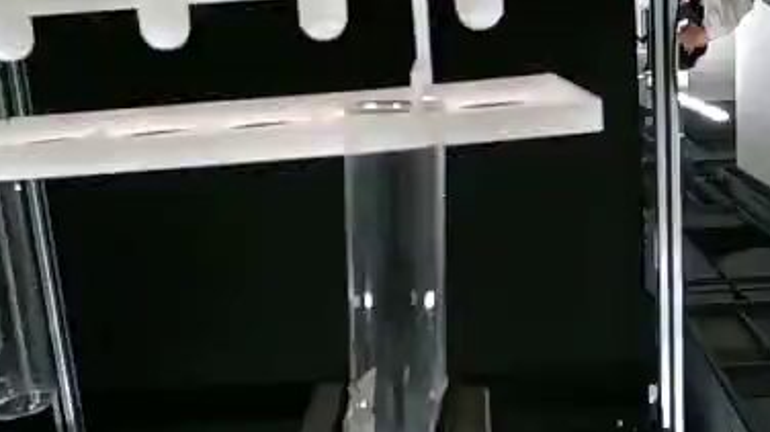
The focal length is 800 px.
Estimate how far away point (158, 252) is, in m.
1.462
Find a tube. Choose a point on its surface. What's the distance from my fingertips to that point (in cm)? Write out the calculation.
Where the fingertips would meet: pixel (403, 426), depth ≈ 15.6 cm
Tube: pixel (394, 189), depth ≈ 14.3 cm
Forward = object depth − fingertip depth = 14.3 − 15.6 = -1.3 cm
Right of the fingertips ≈ -0.1 cm
Down from the fingertips ≈ -4.7 cm
Straight-line distance = √(forward² + right² + down²) = √((-1.3)² + (-0.1)² + (-4.7)²) = 4.9 cm
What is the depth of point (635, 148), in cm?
141.3
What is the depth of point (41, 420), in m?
1.482
